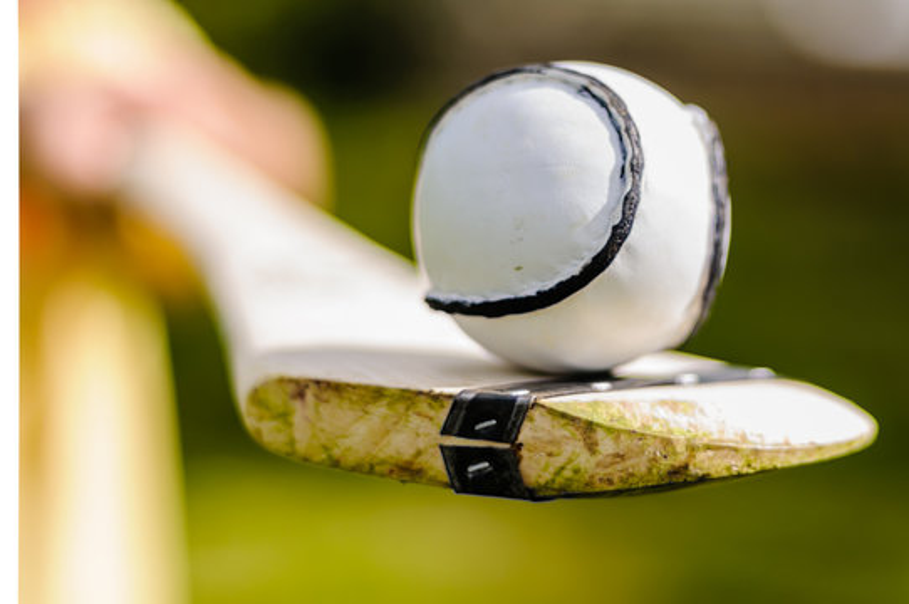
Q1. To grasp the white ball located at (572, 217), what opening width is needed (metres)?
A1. roughly 0.069 m

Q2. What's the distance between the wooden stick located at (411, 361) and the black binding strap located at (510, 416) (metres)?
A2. roughly 0.065 m

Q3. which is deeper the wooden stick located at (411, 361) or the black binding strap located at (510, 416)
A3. the wooden stick

